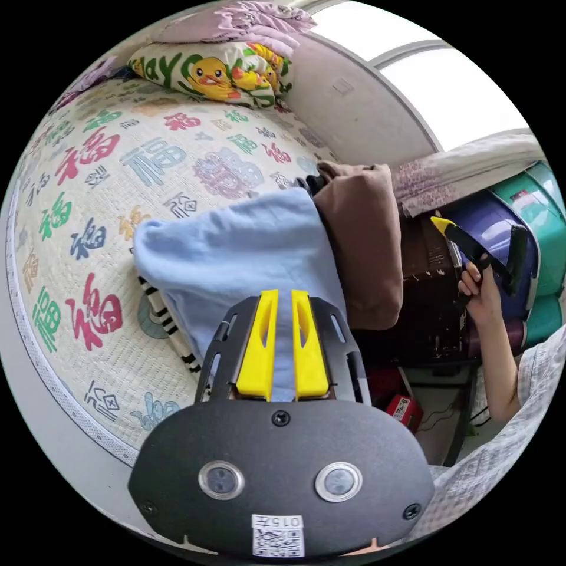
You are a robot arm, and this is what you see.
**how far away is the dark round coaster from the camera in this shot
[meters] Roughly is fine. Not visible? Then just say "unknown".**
unknown

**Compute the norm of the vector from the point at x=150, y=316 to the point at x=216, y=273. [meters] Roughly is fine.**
approx. 0.17 m

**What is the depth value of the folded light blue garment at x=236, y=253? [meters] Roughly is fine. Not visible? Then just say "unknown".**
approx. 0.24 m

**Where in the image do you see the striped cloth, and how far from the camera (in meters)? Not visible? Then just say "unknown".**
x=168, y=321, 0.24 m

